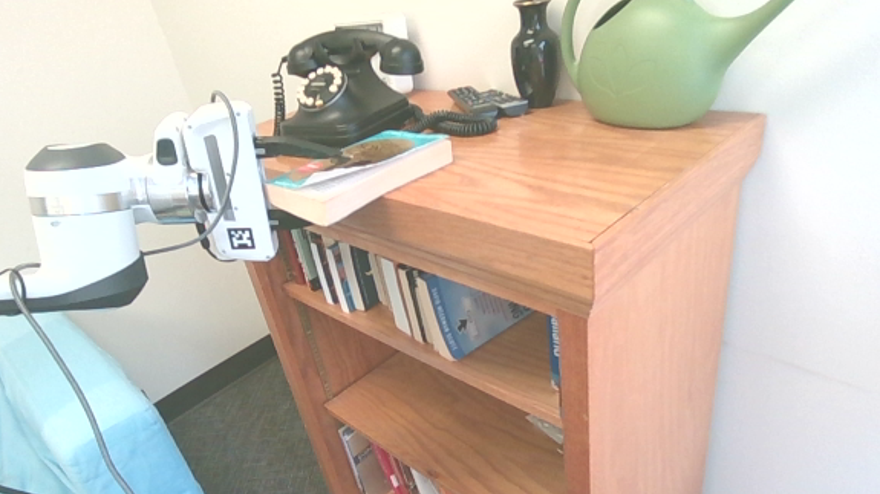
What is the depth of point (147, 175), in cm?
69.5
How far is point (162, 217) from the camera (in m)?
0.72
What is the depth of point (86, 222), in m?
0.62
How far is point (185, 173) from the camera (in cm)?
69.5
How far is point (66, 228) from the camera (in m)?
0.61
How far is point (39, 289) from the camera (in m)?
0.60
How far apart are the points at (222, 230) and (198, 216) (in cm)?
3.6
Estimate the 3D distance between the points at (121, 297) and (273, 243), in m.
0.20
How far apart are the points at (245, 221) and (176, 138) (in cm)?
12.3
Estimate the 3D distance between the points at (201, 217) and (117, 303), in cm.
14.7
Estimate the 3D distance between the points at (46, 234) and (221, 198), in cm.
18.8
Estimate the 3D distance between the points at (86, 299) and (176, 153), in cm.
18.7
